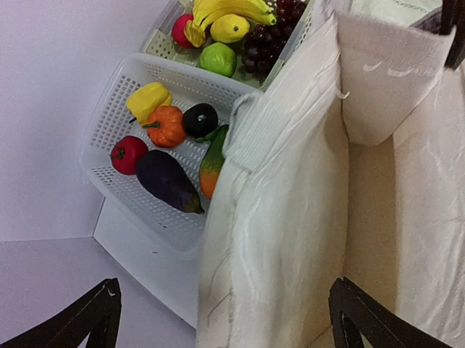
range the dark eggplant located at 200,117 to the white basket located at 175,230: 0.19 meters.
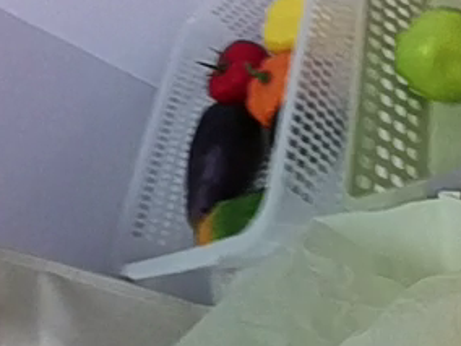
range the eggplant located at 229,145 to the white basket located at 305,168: 0.17 meters.
